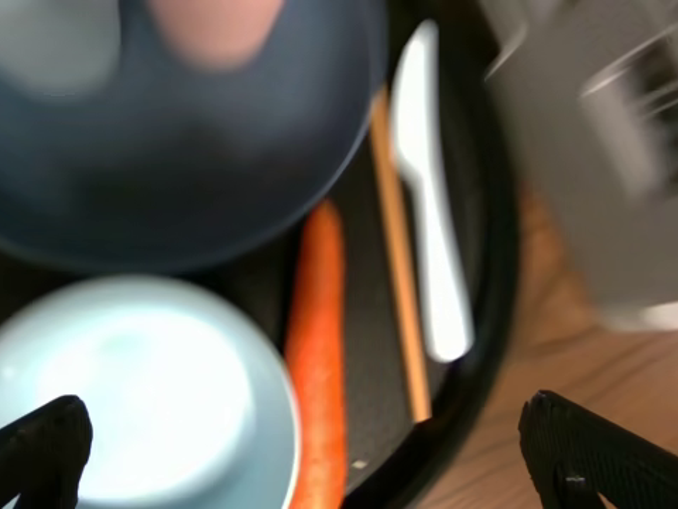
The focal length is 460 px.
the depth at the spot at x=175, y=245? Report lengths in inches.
7.3
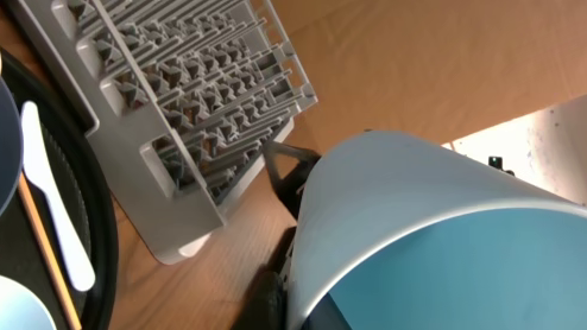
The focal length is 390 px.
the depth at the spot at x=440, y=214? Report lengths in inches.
2.7
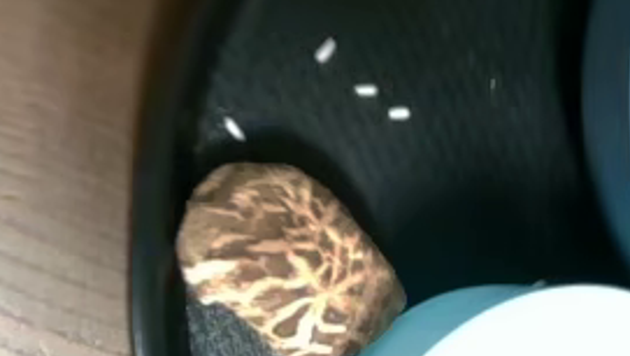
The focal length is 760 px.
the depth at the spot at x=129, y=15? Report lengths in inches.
7.6
